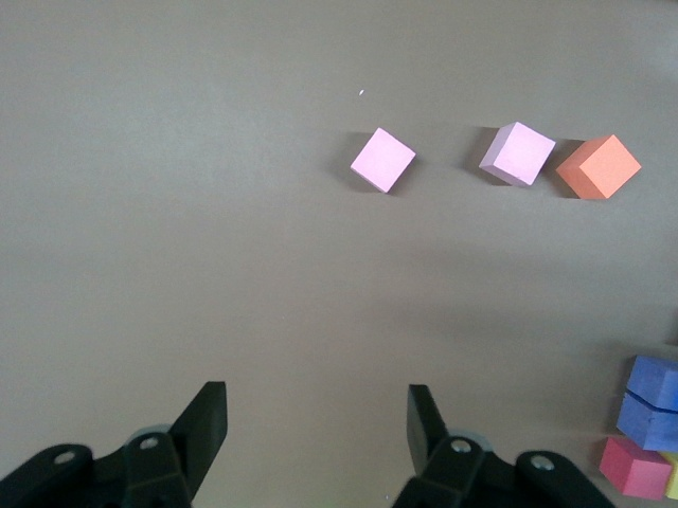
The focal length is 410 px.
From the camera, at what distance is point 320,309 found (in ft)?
2.073

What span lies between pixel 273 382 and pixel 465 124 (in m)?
0.488

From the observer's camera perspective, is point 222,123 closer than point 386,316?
Yes

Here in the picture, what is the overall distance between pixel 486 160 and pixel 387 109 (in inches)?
6.23

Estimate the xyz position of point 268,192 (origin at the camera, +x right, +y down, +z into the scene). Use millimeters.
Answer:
(-108, -98, 604)

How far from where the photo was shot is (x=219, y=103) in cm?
58.4

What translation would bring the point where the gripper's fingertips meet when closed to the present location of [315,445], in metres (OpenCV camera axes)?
(-0.034, 0.243, 0.503)

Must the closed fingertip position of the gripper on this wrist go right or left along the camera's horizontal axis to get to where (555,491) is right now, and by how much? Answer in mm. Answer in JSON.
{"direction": "right", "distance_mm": 59}

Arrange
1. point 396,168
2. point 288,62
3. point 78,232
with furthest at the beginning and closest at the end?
point 78,232 → point 288,62 → point 396,168

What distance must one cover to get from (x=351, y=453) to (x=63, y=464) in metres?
0.637

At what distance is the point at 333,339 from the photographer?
639mm

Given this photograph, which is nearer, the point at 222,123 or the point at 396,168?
the point at 396,168

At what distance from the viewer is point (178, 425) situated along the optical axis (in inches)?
4.73

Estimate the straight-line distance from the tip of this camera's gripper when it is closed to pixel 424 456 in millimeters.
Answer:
51

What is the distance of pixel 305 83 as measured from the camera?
1.903 ft

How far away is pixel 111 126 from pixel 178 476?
62.7cm

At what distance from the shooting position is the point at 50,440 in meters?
0.667

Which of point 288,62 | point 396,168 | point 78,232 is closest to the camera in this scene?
point 396,168

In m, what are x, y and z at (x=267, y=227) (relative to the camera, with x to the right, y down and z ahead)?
(-0.111, -0.047, 0.612)

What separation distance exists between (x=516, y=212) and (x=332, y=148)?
289 mm

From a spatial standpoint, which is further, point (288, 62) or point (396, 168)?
point (288, 62)

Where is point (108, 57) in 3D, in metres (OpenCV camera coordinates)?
(-0.330, -0.284, 0.575)

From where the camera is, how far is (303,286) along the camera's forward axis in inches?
24.65

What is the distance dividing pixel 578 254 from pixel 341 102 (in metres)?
0.422

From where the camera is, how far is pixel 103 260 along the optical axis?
0.620 m

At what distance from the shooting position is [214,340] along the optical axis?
64.0 centimetres

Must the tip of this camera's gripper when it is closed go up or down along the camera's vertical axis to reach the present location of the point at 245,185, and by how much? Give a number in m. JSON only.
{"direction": "up", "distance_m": 0.169}
